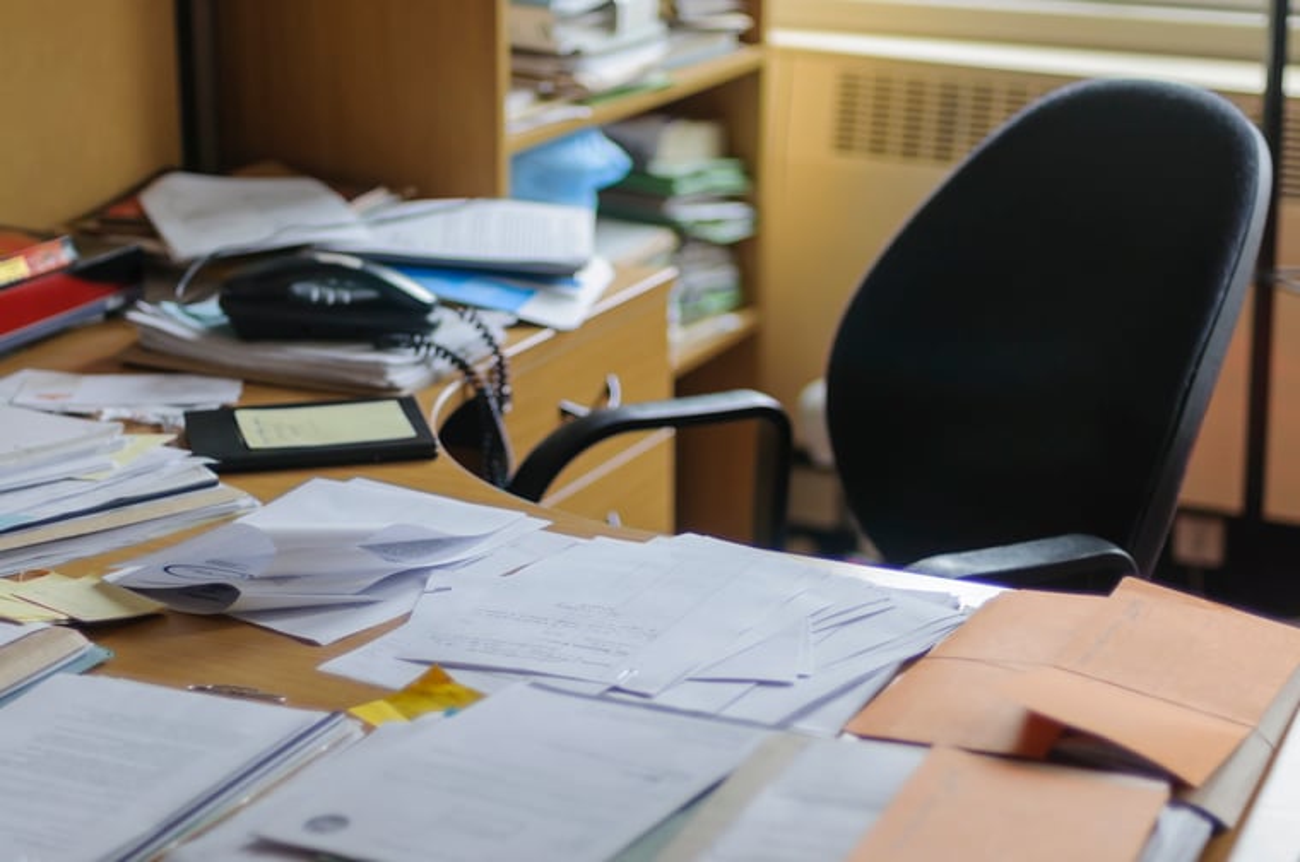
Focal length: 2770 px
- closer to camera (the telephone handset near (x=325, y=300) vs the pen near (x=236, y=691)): pen
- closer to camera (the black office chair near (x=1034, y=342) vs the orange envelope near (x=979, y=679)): orange envelope
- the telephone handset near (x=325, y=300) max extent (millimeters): 203
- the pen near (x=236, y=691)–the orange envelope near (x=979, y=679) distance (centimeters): 52
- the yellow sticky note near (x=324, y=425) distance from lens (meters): 2.43
